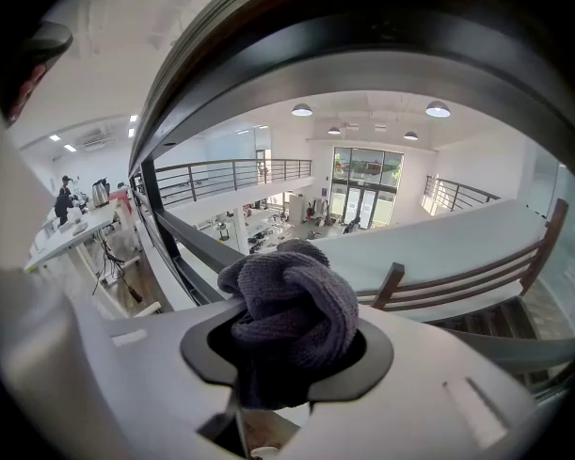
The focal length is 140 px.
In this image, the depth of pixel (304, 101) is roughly 12.8 feet.
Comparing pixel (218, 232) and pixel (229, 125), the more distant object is pixel (218, 232).
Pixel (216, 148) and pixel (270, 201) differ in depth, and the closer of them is pixel (216, 148).
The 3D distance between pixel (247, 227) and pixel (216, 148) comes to 15.2 feet.
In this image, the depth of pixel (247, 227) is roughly 14.3 feet.
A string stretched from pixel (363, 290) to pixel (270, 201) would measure 27.3 feet.
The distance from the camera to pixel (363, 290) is 5.1 feet.
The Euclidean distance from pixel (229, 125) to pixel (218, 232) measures 16.0 feet.
